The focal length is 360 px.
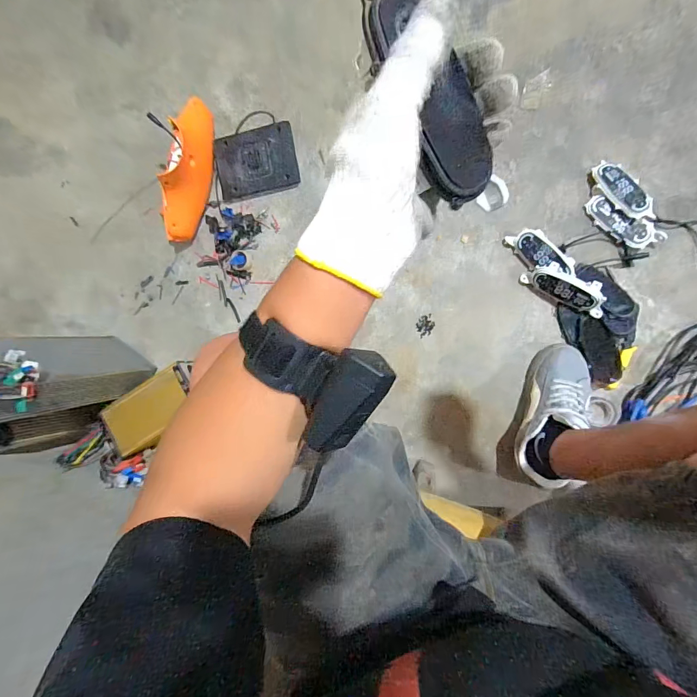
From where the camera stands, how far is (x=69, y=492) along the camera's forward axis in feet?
2.401

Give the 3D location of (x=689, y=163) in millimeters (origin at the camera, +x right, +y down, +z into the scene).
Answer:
(628, -341, 671)

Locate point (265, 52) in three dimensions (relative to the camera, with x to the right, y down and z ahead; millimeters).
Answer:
(-192, -683, 841)

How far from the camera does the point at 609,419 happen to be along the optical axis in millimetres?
681

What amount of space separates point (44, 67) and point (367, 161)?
1.147 m

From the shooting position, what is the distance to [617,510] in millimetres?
355

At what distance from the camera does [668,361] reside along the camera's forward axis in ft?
2.154

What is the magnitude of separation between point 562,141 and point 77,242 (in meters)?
1.074

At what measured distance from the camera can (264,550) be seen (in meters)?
0.277

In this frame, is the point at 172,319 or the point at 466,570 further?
the point at 172,319

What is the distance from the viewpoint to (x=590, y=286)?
0.648 meters

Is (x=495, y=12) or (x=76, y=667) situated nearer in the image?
(x=76, y=667)

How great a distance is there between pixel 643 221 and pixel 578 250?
0.109 meters

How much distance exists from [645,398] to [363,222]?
716 mm

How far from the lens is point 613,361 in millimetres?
670

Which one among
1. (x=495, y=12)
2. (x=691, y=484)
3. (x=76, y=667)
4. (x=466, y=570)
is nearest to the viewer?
(x=76, y=667)

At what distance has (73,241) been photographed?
2.795ft

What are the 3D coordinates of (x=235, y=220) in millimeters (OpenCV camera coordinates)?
(-250, -285, 809)

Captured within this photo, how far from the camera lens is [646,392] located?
666 mm

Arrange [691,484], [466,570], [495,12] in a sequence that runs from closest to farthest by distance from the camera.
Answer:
[691,484] < [466,570] < [495,12]

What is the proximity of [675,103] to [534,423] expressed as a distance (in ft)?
2.164

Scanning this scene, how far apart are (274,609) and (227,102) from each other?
94.6 centimetres

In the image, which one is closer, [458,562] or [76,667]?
[76,667]
